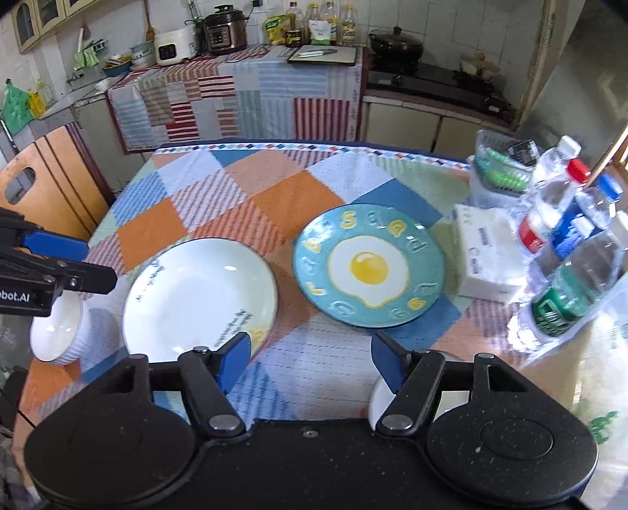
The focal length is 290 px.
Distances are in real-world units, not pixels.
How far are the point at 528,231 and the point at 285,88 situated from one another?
45.52 inches

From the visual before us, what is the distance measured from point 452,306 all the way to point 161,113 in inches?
62.13

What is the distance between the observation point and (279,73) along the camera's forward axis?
1.03m

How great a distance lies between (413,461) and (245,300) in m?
0.32

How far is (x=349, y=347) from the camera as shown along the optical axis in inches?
13.29

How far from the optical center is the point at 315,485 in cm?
4.1

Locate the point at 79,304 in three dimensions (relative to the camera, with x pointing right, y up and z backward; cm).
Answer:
(-32.0, -4.2, -31.4)

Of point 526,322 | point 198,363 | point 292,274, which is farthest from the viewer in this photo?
point 292,274

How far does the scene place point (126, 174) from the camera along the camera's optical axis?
5.206ft

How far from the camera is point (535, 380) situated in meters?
0.23

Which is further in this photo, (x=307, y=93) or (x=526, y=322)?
(x=307, y=93)

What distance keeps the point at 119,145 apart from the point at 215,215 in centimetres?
153.1

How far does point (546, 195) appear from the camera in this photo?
0.29 metres

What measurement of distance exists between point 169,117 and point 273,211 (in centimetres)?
125.4

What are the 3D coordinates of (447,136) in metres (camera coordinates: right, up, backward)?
(0.640, 0.641, -1.150)

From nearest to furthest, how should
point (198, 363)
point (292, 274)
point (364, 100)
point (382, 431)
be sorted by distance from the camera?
point (382, 431)
point (198, 363)
point (292, 274)
point (364, 100)

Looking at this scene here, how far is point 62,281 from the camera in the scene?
0.12 meters

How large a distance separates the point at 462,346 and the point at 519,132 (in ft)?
3.40

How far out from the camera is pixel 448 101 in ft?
3.44

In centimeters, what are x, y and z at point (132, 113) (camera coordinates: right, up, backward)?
(-97.6, 88.2, -122.0)

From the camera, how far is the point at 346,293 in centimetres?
37.2

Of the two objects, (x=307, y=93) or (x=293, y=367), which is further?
(x=307, y=93)
